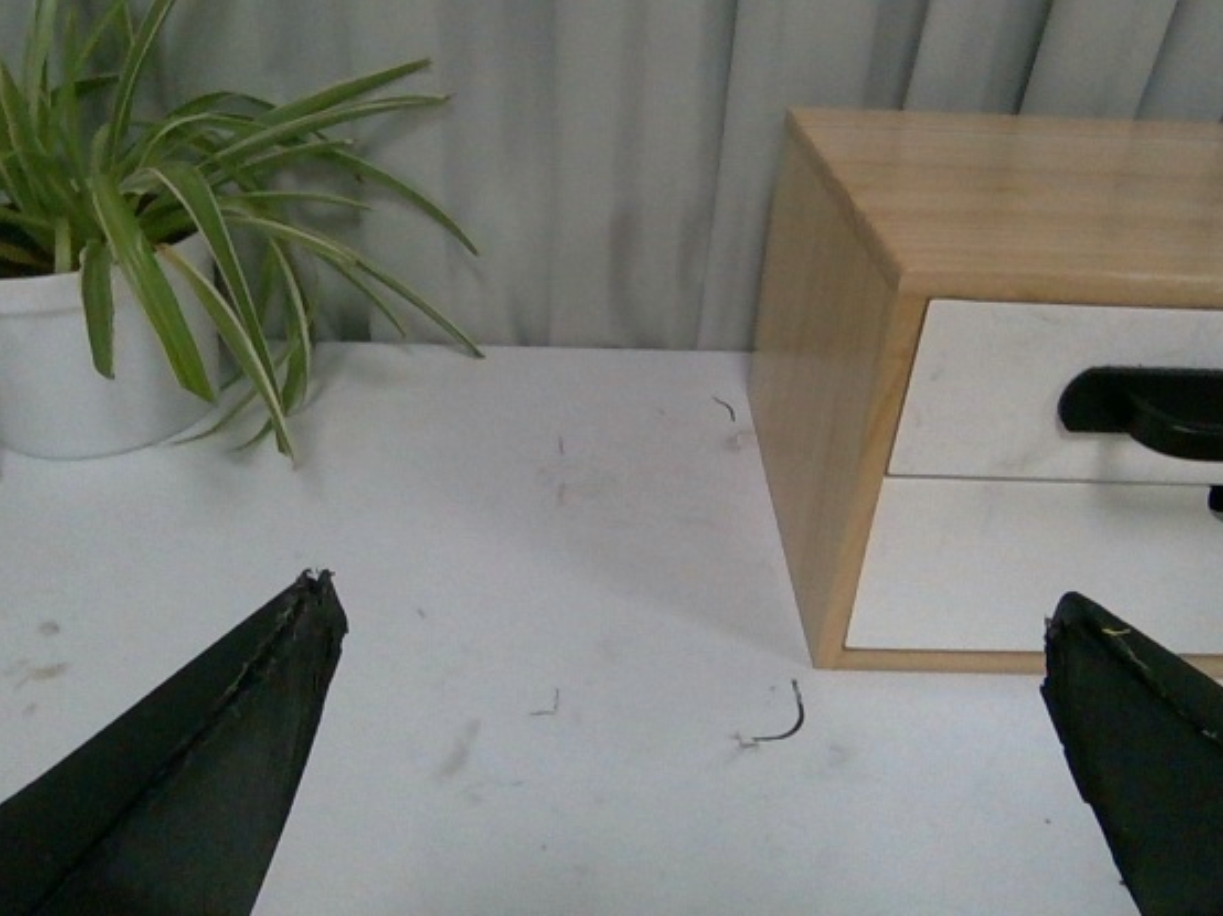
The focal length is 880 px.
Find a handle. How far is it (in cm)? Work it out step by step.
Location: (1197, 411)
Edge pixels: (1181, 459), (1184, 370)
Apparent span = sqrt((1184 - 1181)^2 + (459 - 370)^2) = 89 px
Actual span: about 3.4 cm
Distance from the camera = focal length * actual span / apparent span = 880 * 3.4 / 89 = 33.6 cm
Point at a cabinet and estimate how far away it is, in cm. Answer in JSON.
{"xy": [844, 345], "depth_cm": 38.2}
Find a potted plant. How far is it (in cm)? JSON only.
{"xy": [49, 329], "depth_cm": 47.1}
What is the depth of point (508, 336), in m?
0.683
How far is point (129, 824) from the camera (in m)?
0.064
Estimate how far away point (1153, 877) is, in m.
0.083
